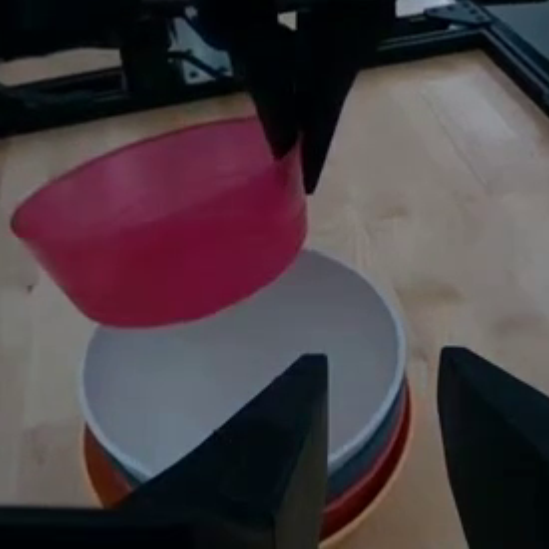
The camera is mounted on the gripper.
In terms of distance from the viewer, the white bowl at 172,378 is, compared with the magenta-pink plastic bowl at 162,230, farther.
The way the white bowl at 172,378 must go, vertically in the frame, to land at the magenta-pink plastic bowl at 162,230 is up.
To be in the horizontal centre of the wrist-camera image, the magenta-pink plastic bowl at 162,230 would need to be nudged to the right.
